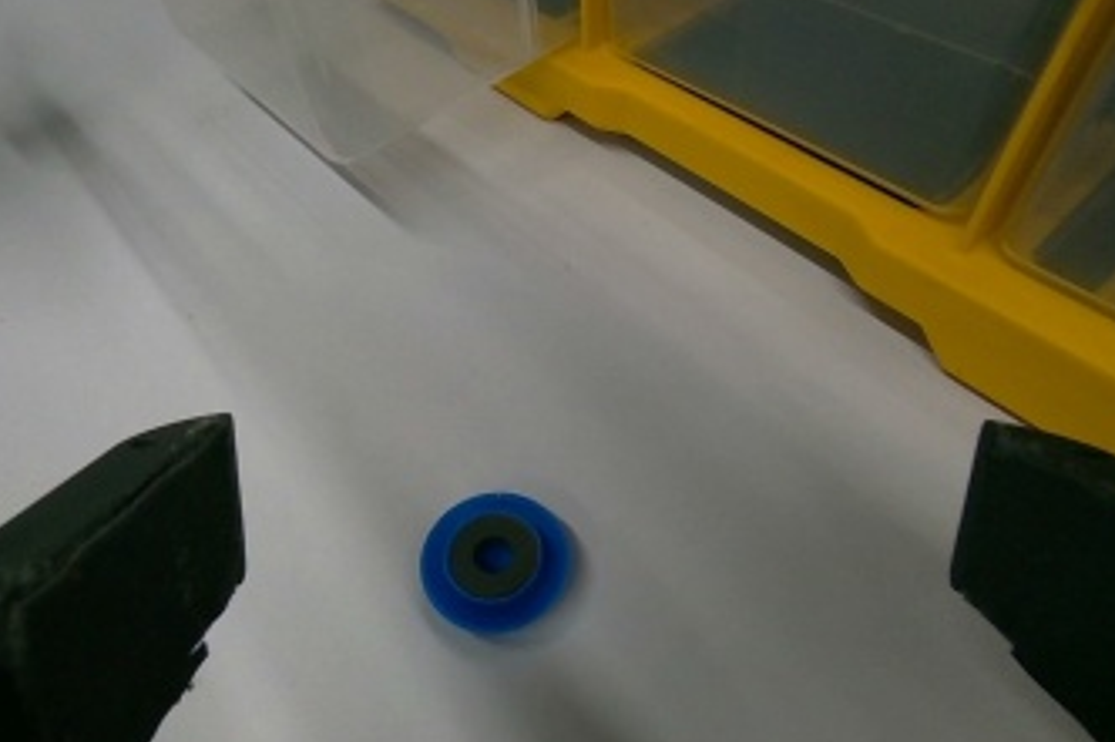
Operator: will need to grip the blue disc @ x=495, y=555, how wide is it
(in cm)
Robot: around 2.9 centimeters
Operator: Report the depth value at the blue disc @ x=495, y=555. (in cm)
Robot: around 14.6 centimeters
